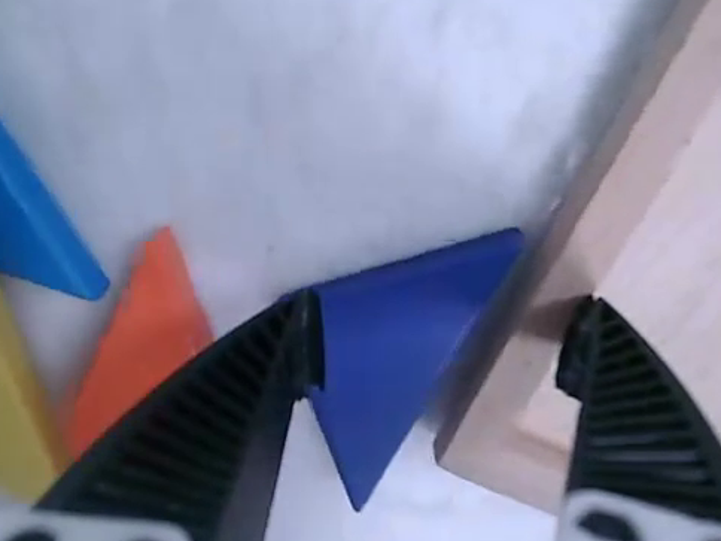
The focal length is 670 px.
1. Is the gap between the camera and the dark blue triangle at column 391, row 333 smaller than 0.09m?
No
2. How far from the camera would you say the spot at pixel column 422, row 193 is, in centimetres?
12.2cm
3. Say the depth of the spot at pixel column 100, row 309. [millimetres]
137mm
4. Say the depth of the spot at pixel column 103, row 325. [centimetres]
13.8cm
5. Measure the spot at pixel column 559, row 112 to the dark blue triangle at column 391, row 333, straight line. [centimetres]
5.0cm
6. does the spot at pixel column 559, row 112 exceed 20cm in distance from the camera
No
